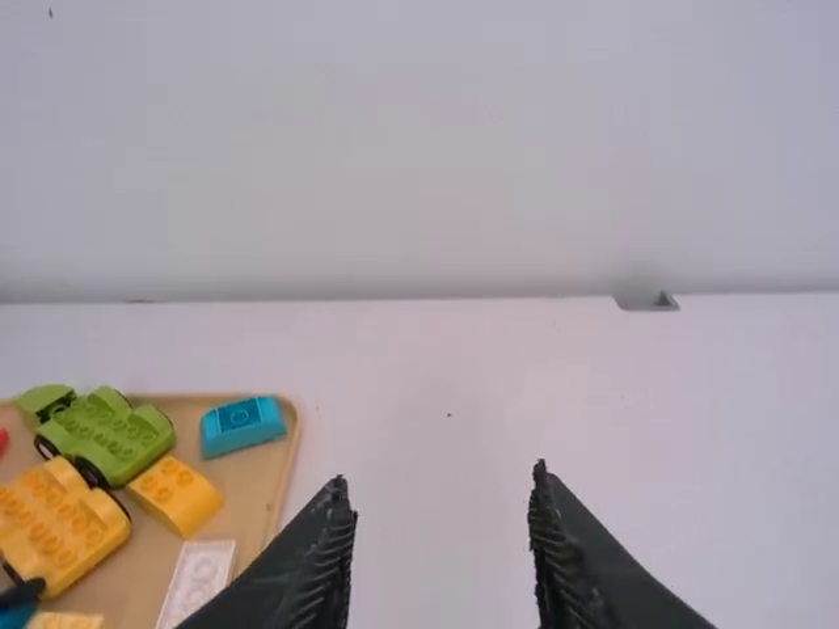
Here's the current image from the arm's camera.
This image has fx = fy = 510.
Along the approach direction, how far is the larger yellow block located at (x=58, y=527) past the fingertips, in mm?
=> 153 millimeters
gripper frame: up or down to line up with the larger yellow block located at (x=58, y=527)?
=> down
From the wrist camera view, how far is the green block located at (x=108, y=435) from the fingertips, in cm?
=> 37.2 centimeters
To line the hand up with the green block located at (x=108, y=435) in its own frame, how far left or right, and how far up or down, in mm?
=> left 239 millimeters, then down 170 millimeters
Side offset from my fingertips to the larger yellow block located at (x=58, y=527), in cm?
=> left 22.9 centimeters
